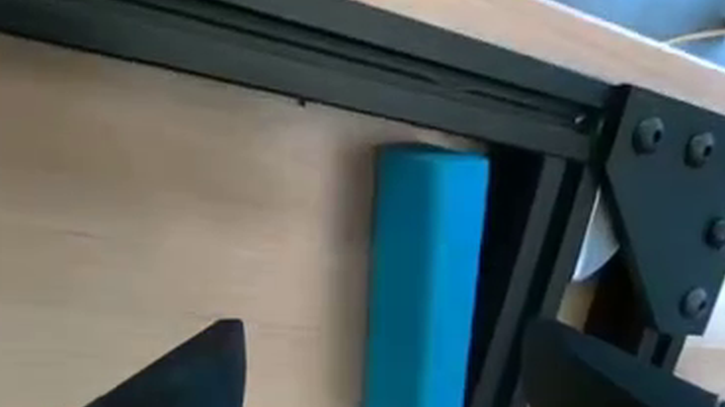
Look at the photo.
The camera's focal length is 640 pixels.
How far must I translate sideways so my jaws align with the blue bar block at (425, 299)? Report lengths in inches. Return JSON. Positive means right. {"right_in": 0.5}
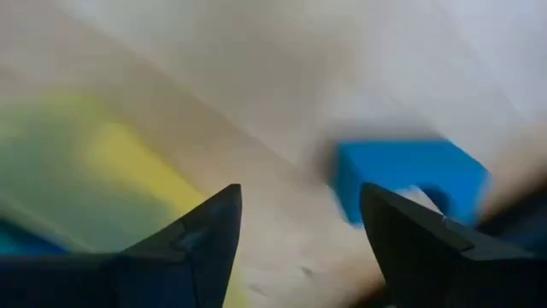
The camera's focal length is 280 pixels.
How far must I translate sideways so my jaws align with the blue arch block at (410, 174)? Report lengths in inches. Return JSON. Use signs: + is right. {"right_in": 2.1}
